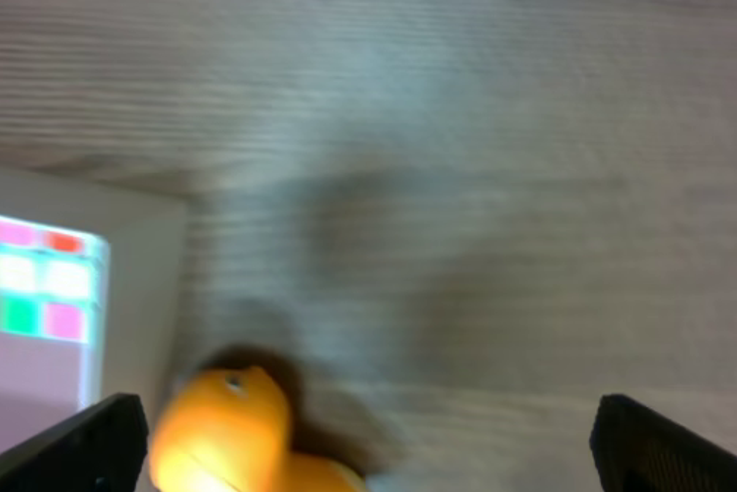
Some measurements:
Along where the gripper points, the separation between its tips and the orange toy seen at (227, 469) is 7.7 cm.
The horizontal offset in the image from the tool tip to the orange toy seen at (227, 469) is 6.0 cm to the left.
